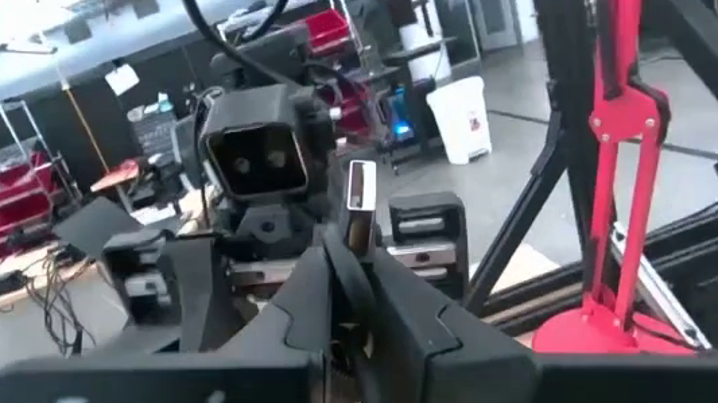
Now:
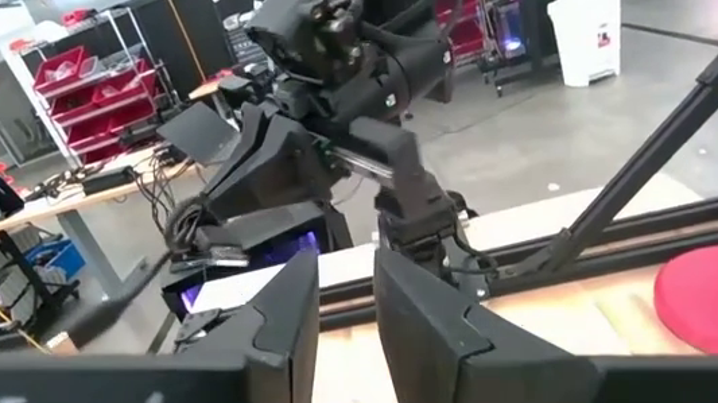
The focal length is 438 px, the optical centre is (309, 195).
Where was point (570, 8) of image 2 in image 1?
[444, 99]
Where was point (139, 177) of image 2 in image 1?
[30, 282]
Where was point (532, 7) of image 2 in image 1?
[414, 98]
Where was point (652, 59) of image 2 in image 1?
[515, 139]
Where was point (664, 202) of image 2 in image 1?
[530, 273]
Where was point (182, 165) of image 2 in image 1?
[81, 265]
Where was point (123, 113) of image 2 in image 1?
[13, 211]
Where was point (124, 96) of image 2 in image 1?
[15, 192]
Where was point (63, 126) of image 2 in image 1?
out of view
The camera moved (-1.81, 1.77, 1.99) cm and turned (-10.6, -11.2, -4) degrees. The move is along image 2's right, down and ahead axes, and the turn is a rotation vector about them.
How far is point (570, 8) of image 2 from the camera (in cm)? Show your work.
In image 1: (444, 99)
Lens distortion: small
With the camera's turn undone = (444, 99) rotated by (10.6, 11.2, 4) degrees = (568, 11)
Parallax in y = 11 - 8 = 3 px, too small to triangulate
Depth ≈ 310.7 cm
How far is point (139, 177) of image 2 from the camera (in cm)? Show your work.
In image 1: (30, 282)
Lens distortion: small
With the camera's turn undone = (30, 282) rotated by (10.6, 11.2, 4) degrees = (139, 181)
Parallax in y = 181 - 177 = 4 px, too small to triangulate
Depth ≈ 196.4 cm
